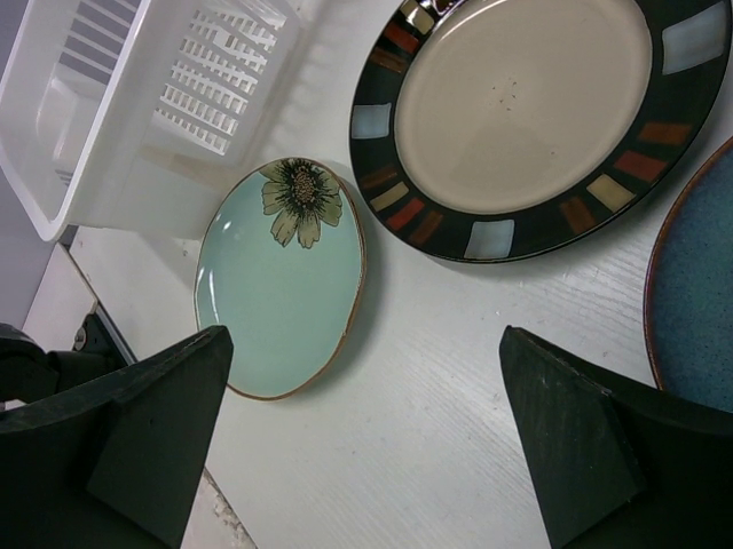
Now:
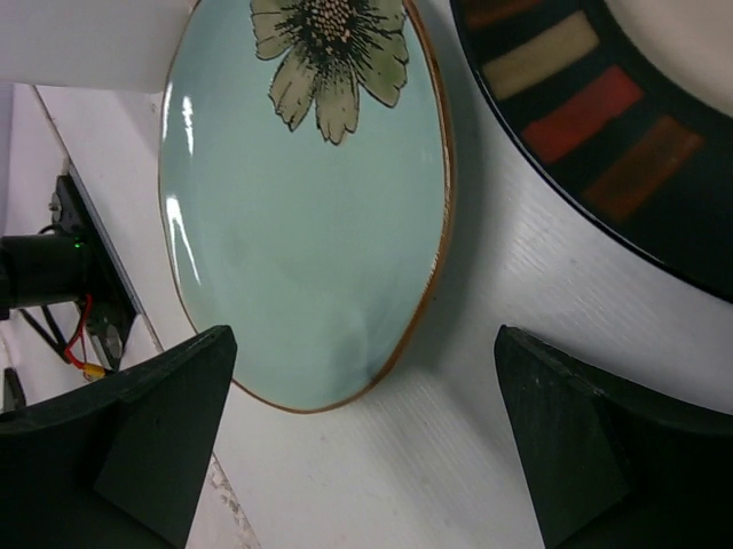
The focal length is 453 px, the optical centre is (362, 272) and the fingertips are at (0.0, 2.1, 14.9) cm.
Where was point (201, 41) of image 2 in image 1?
[231, 209]
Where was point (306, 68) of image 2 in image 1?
[292, 215]
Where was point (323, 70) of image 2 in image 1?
[301, 215]
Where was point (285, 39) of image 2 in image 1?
[280, 204]
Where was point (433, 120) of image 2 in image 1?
[353, 225]
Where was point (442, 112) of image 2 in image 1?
[357, 220]
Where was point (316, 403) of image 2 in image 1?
[295, 385]
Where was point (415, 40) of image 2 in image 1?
[343, 195]
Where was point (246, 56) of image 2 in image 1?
[257, 214]
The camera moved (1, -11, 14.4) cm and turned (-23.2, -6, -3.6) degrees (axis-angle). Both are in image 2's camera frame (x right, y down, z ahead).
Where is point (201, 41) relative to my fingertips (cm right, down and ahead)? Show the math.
Match in image 1: (231, 209)
Lens distortion: small
With the camera's turn undone = (231, 209) rotated by (23.2, 6, 3.6) degrees = (276, -5)
Shift in x = 276 - 201 = 75 px
Pixels from centre = 276 - 362 = -86 px
Depth = (focal length * move right - pixels from centre * move ahead) / shift = (453 * 1 - (-86) * 14.4) / 75 = (453 - (-1238.4)) / 75 = 1691.4 / 75 = 22.6 cm
Right of the camera ~ -8.1 cm
Down from the camera ~ -11.7 cm
Offset = (right, down, depth) - fingertips = (-8.1, -11.7, 22.6) - (0.0, 2.1, 14.9) = (-8.1, -13.8, 7.7) cm
Between the fingers? no
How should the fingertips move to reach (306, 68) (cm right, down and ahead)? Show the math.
Match in image 1: (292, 215)
Lens distortion: small
With the camera's turn undone = (292, 215) rotated by (23.2, 6, 3.6) degrees = (344, 5)
Shift in y = 5 - 68 = -63 px
Pixels from centre = 5 - 272 = -267 px
Depth = (focal length * move down - pixels from centre * move ahead) / shift = (453 * (-11) - (-267) * 14.4) / (-63) = (-4983 - (-3844.8)) / (-63) = -1138.2 / (-63) = 18.1 cm
Right of the camera ~ -2.3 cm
Down from the camera ~ -8.3 cm
Offset = (right, down, depth) - fingertips = (-2.3, -8.3, 18.1) - (0.0, 2.1, 14.9) = (-2.3, -10.4, 3.2) cm
Between the fingers? no
